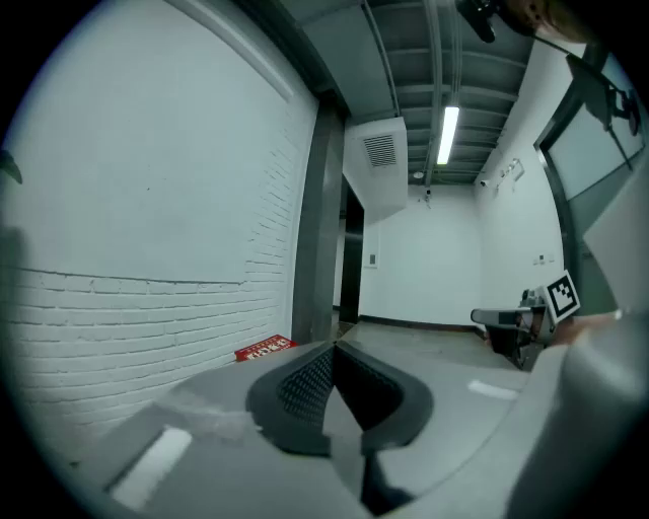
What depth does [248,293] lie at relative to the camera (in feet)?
3.009

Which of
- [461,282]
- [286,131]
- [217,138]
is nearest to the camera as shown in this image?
[217,138]

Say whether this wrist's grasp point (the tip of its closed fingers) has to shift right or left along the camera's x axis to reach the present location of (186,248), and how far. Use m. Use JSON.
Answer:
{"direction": "left", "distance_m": 0.675}

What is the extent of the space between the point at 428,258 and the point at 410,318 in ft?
4.128

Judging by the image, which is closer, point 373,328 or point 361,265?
point 373,328

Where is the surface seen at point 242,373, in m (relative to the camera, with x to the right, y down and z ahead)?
(-0.044, 0.059, 0.063)

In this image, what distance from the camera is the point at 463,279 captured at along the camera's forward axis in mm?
2416

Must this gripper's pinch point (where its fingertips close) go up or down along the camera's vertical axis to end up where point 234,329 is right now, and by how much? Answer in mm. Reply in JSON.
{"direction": "down", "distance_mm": 375}

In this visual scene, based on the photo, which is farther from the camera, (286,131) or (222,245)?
(286,131)

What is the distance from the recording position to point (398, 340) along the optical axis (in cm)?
211.2

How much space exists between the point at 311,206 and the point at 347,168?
1213 millimetres

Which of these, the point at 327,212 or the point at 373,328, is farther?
the point at 373,328

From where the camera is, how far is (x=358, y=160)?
1833 mm

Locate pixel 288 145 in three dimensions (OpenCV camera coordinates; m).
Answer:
(-0.327, -0.980, 1.094)

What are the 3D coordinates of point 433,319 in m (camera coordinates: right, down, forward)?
(2.124, 1.180, 2.593)

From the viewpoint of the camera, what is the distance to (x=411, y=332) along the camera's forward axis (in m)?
2.419

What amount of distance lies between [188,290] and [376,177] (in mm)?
2565

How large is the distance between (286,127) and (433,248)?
3.098 meters

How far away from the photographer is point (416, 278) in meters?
2.784

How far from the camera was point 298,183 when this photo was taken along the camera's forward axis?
4.150ft

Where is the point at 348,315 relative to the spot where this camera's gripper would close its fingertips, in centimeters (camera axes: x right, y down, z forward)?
(42.4, 107.1, 290.2)

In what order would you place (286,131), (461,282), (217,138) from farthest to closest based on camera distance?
1. (461,282)
2. (286,131)
3. (217,138)

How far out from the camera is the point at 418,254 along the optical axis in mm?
2797

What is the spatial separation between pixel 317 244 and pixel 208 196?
2.647 feet

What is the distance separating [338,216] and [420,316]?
8.682 feet

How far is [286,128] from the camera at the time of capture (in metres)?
1.039

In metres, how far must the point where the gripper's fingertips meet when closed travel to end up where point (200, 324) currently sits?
0.895
